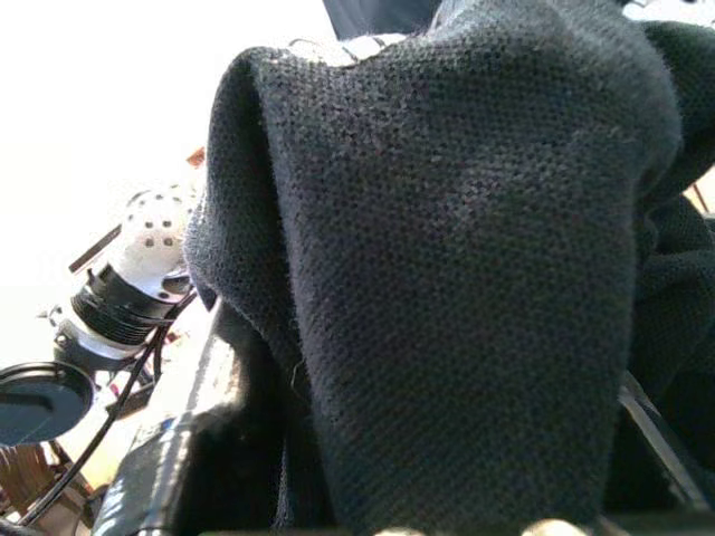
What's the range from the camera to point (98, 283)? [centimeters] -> 28.3 centimeters
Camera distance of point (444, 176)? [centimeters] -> 5.7 centimeters
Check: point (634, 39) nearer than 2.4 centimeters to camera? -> Nope
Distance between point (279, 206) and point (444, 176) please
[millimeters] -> 22 millimeters
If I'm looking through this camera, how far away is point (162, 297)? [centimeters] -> 28.6 centimeters
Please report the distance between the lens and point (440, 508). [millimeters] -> 56 millimeters
